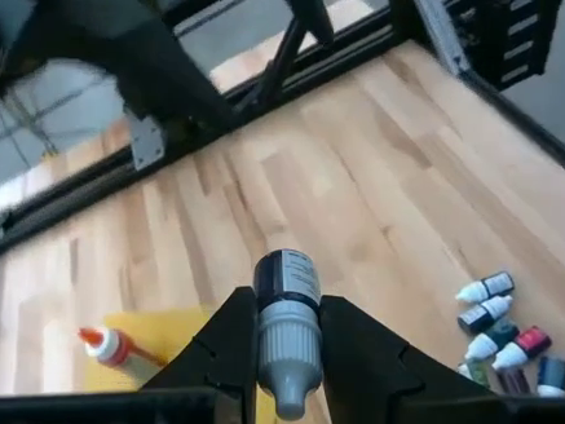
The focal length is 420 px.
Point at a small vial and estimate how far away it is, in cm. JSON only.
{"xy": [497, 285], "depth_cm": 36.4}
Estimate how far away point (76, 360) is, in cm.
50.5
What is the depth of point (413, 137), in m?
0.503
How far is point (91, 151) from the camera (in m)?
0.718
